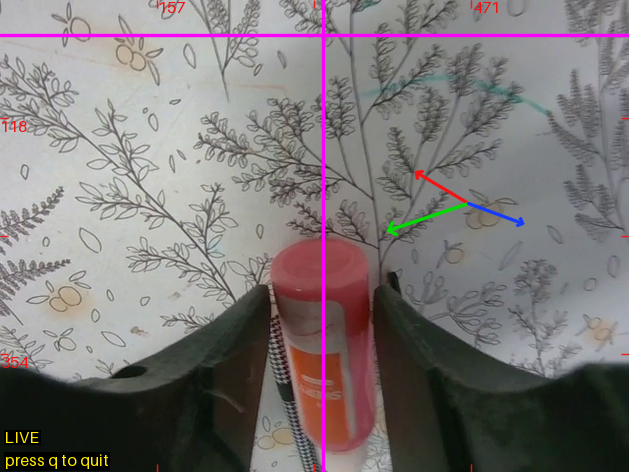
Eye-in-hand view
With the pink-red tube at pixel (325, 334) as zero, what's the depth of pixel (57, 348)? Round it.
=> 4 cm
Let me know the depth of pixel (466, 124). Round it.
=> 14 cm
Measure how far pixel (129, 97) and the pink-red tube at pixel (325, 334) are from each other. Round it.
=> 10 cm
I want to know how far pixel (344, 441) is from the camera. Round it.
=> 15 cm
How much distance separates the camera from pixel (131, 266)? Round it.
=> 16 cm
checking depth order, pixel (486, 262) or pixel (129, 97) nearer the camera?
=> pixel (129, 97)
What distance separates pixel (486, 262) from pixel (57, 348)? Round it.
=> 18 cm
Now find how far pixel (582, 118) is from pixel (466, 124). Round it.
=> 4 cm
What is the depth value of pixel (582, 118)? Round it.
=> 14 cm
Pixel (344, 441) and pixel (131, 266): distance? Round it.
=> 10 cm
